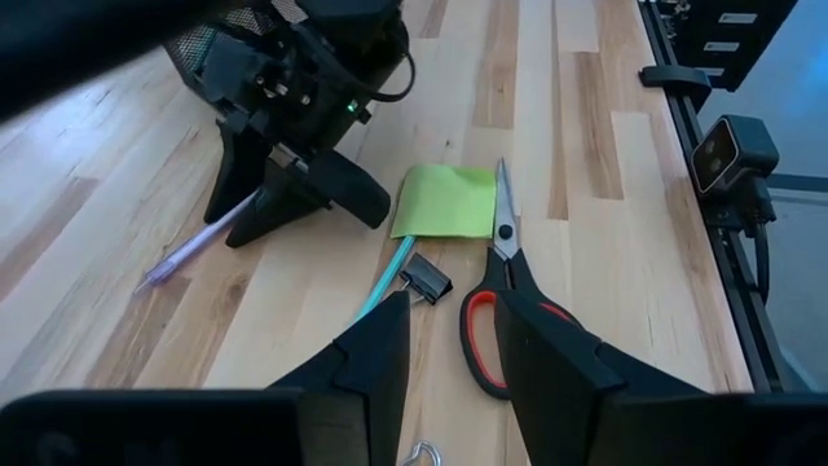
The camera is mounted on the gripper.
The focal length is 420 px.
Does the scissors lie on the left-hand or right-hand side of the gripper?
right
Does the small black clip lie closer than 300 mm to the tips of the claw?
yes
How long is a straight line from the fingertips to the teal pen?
198 mm
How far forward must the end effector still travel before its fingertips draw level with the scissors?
164 mm
